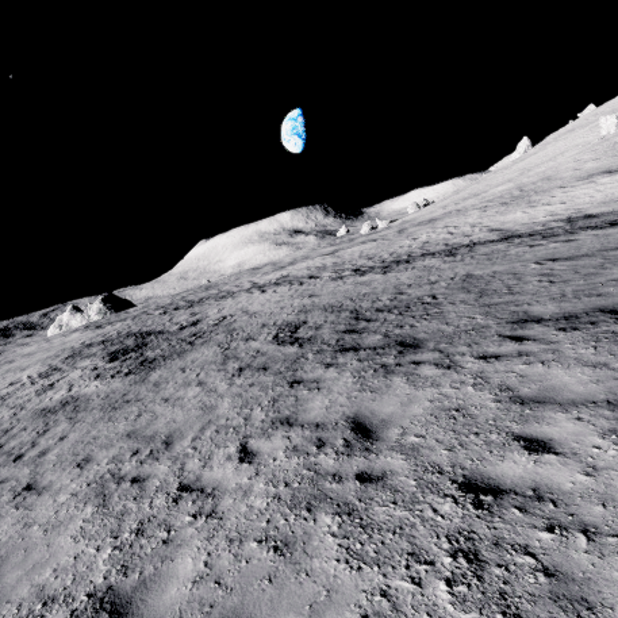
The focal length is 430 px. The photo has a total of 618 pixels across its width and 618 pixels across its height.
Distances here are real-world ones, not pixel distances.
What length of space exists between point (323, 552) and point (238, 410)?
5.21 metres

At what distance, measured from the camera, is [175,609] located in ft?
12.8

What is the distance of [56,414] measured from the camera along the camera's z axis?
44.6 ft

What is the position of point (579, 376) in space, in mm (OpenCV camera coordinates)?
(3960, 1029, 6504)

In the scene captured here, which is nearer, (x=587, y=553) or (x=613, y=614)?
(x=613, y=614)

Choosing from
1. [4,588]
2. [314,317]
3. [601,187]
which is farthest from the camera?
[601,187]

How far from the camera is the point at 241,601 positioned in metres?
3.80

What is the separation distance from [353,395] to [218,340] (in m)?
11.9

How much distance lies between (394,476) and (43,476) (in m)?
7.35

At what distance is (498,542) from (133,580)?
12.5ft

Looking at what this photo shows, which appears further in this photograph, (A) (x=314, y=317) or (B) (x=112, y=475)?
(A) (x=314, y=317)

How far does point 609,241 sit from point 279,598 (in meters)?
17.0

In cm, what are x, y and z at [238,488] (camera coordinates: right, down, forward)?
(-100, 255, 585)

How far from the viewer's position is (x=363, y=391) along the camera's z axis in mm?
8236

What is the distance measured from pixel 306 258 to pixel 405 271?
4662 cm

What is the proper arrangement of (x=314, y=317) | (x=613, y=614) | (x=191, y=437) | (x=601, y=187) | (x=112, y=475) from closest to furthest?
(x=613, y=614)
(x=112, y=475)
(x=191, y=437)
(x=314, y=317)
(x=601, y=187)

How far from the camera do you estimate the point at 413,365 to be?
29.2 ft

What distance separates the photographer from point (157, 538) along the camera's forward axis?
203 inches

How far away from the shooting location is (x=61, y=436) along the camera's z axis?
430 inches

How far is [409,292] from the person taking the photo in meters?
17.2

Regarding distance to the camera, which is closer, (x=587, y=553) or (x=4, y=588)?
(x=587, y=553)

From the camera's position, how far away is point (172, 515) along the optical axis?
5.60 m

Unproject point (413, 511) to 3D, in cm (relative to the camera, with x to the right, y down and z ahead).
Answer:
(109, 216, 446)
